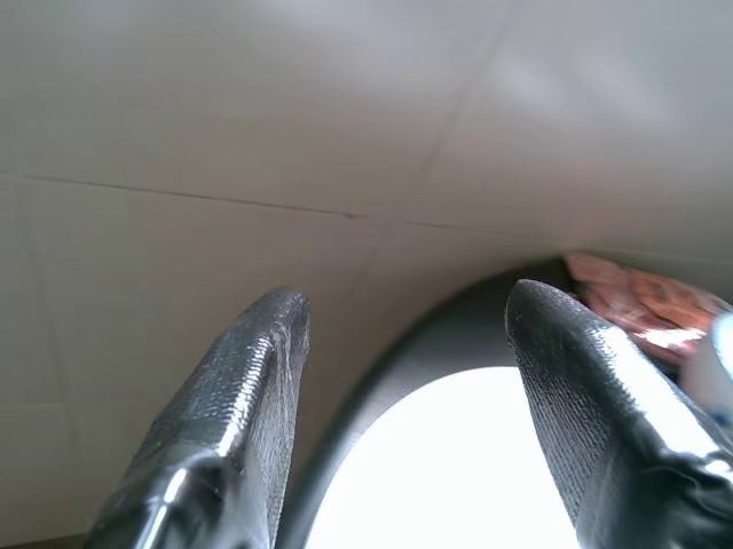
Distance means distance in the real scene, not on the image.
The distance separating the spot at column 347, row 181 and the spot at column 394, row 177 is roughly 2.8 centimeters.
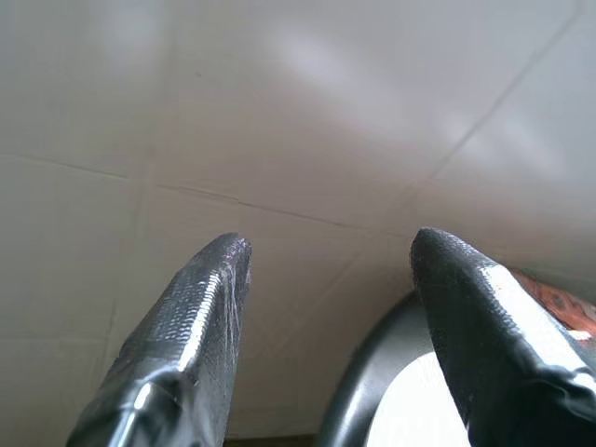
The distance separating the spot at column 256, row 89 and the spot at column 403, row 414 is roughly 19.5 centimeters.
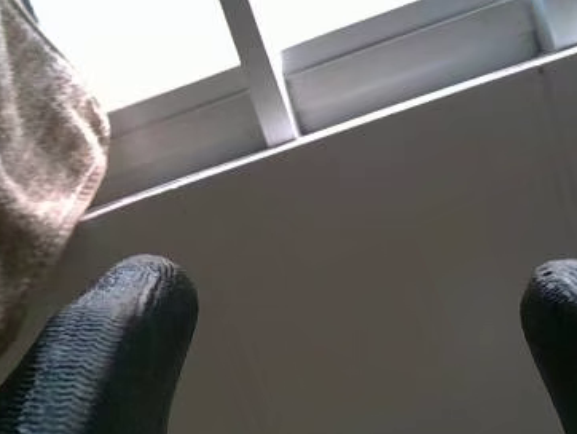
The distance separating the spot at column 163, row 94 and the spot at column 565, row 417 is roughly 37.7 centimeters.
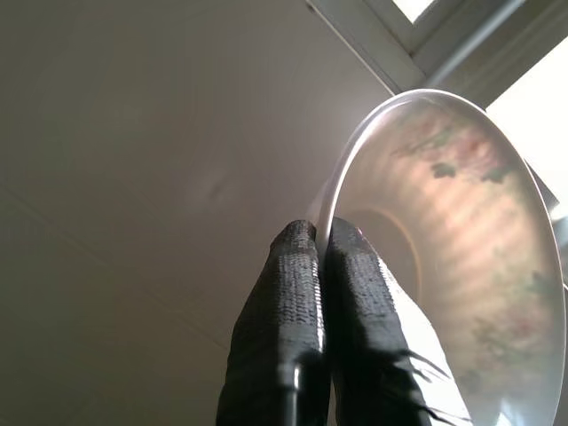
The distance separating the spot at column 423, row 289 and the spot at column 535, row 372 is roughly 5.7 centimeters.
